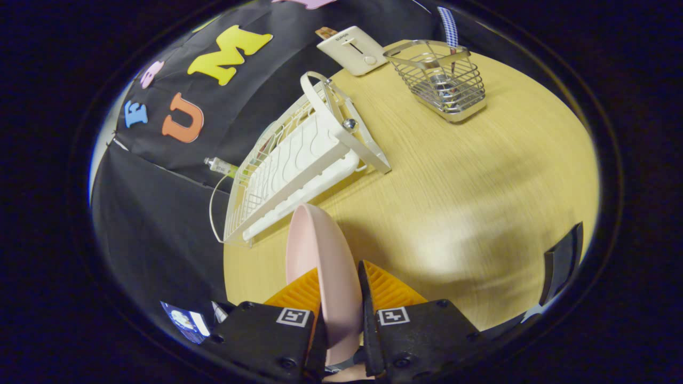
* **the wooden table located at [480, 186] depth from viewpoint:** 11.9 centimeters.
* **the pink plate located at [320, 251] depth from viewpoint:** 9.4 centimeters.
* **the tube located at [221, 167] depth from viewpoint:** 53.7 centimeters.
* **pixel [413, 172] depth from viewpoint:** 17.4 centimeters.
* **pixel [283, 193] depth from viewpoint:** 19.7 centimeters.
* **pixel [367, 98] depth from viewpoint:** 28.8 centimeters.
